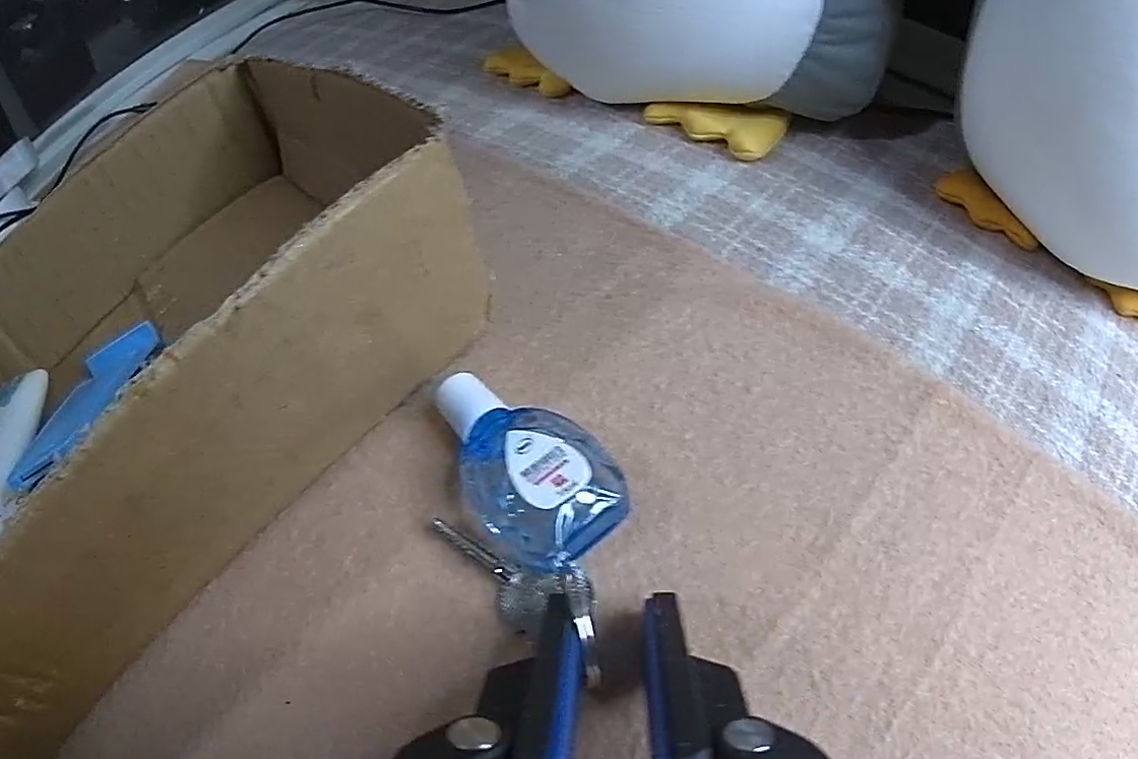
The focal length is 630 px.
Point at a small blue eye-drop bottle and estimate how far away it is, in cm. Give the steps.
Pixel: (543, 485)
Edges: (466, 506), (571, 420)
Apparent span = √((571 - 466)² + (506 - 420)²) = 136 px
Real span ≈ 3.0 cm
Depth = focal length · real span / apparent span = 630 · 3.0 / 136 = 13.9 cm
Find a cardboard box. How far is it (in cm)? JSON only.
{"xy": [282, 214], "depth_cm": 21.0}
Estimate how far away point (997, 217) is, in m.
0.183
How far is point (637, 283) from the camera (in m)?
0.179
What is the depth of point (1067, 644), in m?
0.115
